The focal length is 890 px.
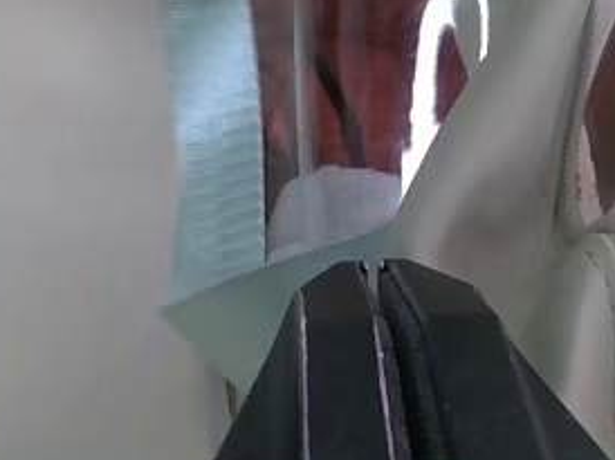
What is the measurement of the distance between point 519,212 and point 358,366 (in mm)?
55

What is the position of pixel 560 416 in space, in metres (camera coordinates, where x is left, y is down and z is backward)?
(-0.019, 0.014, -0.068)

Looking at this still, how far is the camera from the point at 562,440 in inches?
2.57

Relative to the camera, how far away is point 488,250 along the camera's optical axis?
4.57 inches

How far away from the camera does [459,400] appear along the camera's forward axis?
0.220 ft

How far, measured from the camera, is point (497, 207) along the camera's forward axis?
4.59 inches

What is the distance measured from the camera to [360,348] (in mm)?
73

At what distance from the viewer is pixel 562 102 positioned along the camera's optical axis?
120 mm

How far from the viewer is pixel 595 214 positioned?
0.121 meters

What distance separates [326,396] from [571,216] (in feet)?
0.208

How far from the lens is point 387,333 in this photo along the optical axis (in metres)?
0.078

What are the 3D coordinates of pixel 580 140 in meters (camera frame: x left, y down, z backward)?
(-0.037, -0.012, -0.122)

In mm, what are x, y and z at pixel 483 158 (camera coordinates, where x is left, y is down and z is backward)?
(-23, -9, -114)

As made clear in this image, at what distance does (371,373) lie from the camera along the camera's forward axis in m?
0.071
